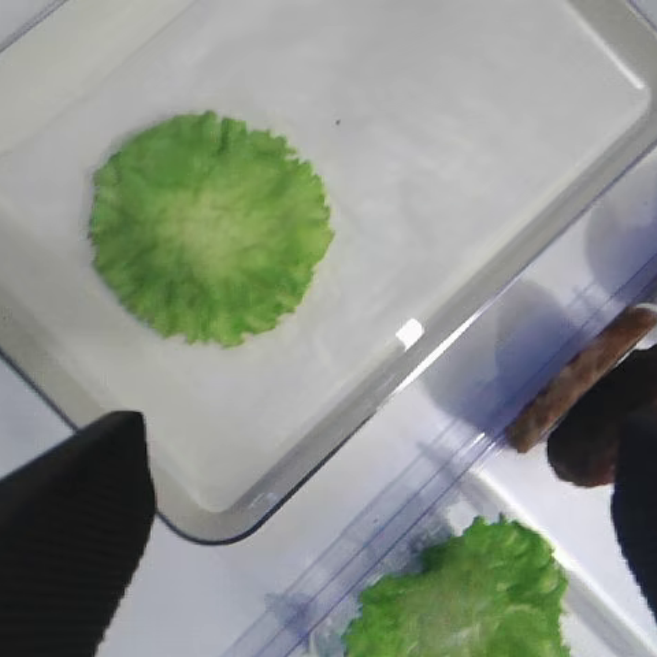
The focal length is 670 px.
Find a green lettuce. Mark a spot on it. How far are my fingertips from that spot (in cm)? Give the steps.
Where the fingertips would meet: pixel (386, 444), depth ≈ 12.2 cm
Green lettuce: pixel (210, 222), depth ≈ 33.3 cm
Ahead = object depth - fingertip depth = 33.3 - 12.2 = 21.1 cm
Right of the fingertips ≈ -8.8 cm
Down from the fingertips ≈ -6.8 cm
Total distance = sqrt(ahead^2 + right^2 + down^2) = sqrt(21.1^2 + (-8.8)^2 + (-6.8)^2) = 23.9 cm
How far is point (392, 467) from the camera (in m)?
0.352
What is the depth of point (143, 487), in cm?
11.7
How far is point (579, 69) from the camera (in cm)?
38.2
